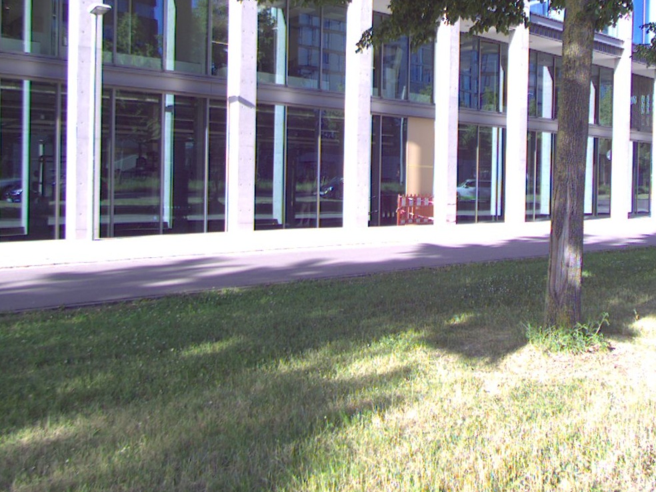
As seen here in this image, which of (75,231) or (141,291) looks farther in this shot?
(75,231)

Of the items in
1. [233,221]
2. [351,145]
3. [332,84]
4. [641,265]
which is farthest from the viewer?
[332,84]

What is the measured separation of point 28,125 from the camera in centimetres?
1619

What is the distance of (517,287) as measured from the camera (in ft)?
29.0

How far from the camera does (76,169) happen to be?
13.5 meters

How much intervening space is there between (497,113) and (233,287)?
59.5 feet

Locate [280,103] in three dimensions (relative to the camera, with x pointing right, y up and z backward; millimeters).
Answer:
(-1489, 4337, -20716)

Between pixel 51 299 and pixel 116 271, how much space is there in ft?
6.77

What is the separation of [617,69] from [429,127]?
10452 mm

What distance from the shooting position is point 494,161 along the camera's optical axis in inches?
1109

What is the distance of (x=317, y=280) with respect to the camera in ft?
31.9

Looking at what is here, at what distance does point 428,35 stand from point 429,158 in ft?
48.0

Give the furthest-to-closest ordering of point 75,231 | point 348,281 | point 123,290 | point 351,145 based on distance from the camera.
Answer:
point 351,145 → point 75,231 → point 348,281 → point 123,290

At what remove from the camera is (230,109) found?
15952 mm

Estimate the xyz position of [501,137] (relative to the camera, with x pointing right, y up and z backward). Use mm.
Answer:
(6699, 4048, -25045)

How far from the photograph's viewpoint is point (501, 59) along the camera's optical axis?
81.1 ft

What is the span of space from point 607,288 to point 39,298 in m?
7.21

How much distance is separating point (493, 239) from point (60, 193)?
1025 cm

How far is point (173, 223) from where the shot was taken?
18764 millimetres

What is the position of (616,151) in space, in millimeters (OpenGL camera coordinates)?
(12330, 3896, -27537)

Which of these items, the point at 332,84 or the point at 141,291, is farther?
the point at 332,84

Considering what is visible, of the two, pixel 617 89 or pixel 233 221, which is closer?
pixel 233 221

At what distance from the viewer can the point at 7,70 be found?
1416 centimetres
